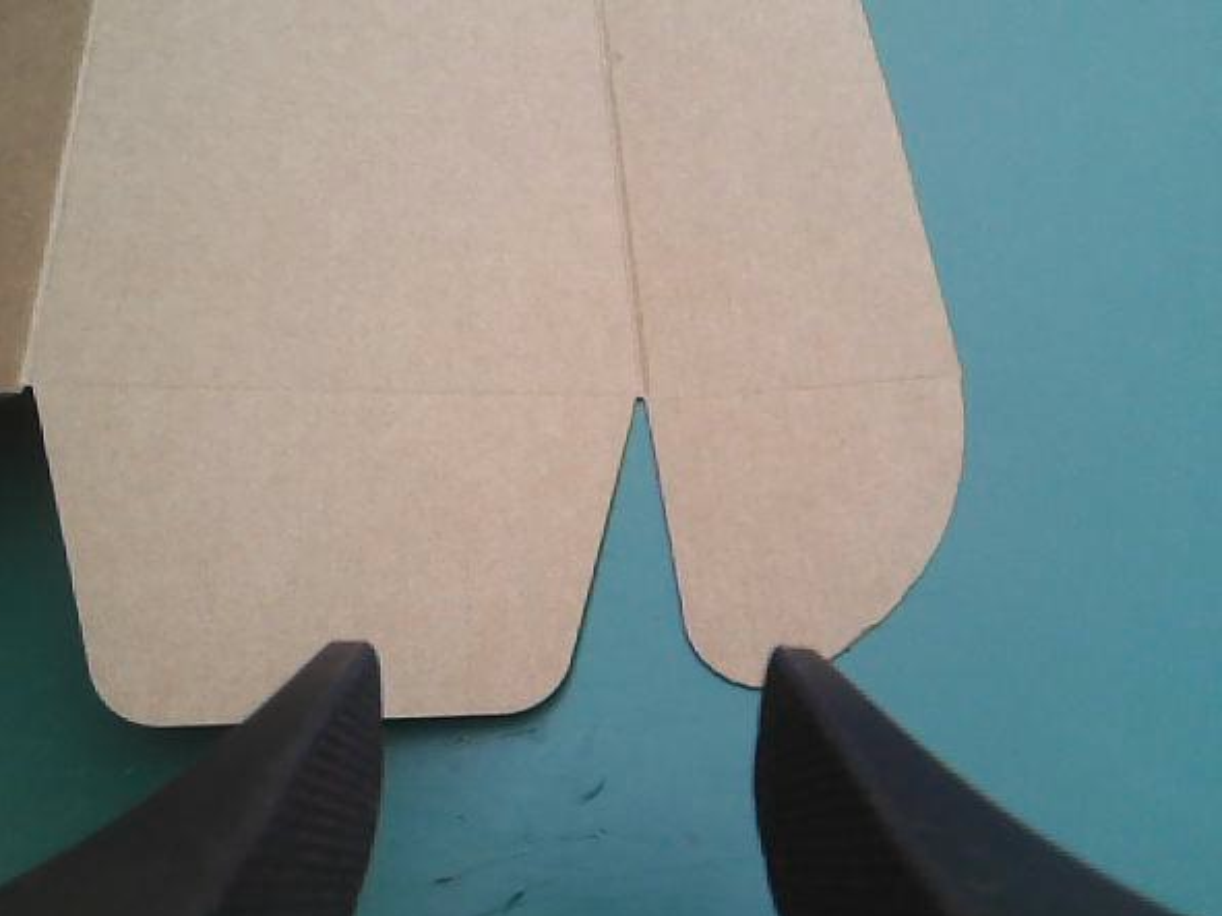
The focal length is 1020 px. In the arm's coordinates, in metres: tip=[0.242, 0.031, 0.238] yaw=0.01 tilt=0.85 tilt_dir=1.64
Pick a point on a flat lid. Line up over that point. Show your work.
Flat lid: pixel (335, 520)
Going straight down, the gripper lands at: (598, 862)
Offset right in the image ≈ -0.074 m
Offset up in the image ≈ 0.088 m
Image right, in the arm's axes = (cos(yaw), sin(yaw)) = (cos(0.01), sin(0.01)) = (1.000, 0.010)
Image up, in the arm's axes = (-sin(yaw), cos(yaw)) = (-0.010, 1.000)
Move = offset right * image right + offset up * image up = -0.074 * (1.000, 0.010) + 0.088 * (-0.010, 1.000) = (-0.075, 0.087) m
Goal = tip + move = (0.242, 0.031) + (-0.075, 0.087) = (0.167, 0.118) m
Distance to move = sqrt((-0.075)^2 + 0.087^2) = 0.115 m
Already lined up (within 0.02 m)? 0.115 >= 0.02, so no
